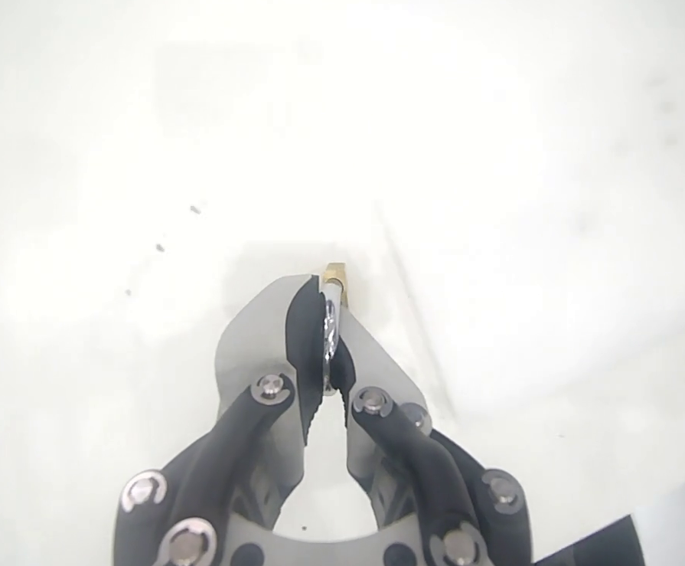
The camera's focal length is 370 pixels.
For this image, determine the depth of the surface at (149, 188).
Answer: 157 mm
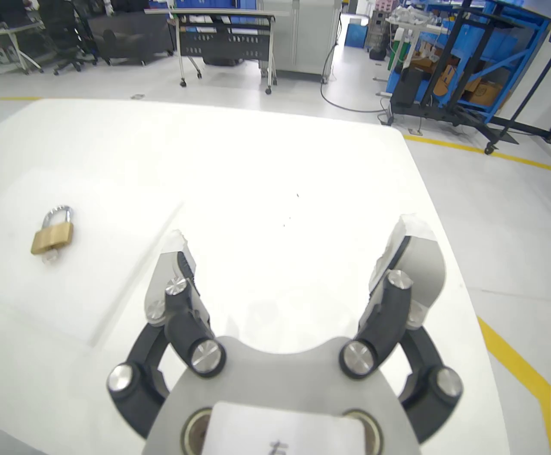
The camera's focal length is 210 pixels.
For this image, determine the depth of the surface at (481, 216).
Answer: 1185 mm
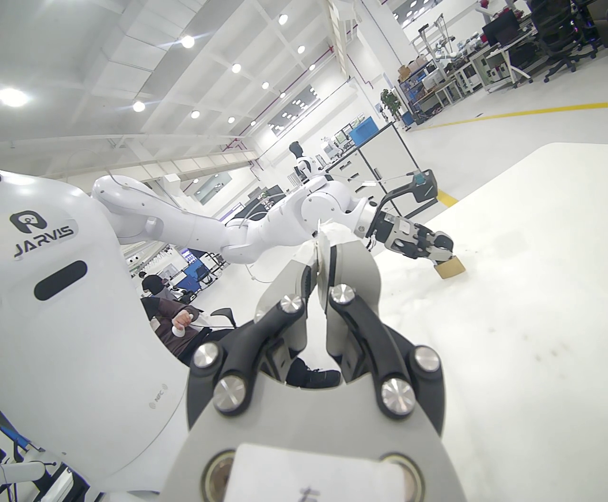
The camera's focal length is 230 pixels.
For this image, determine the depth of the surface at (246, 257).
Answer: 561 mm
